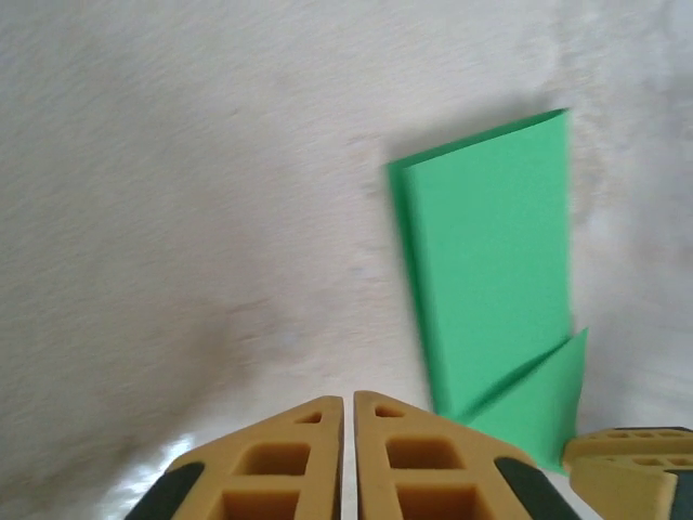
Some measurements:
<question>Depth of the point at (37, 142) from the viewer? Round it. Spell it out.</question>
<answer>seven centimetres</answer>
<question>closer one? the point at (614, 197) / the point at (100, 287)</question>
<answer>the point at (100, 287)</answer>
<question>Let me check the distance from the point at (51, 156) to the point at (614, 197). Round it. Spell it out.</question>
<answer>twenty-five centimetres</answer>
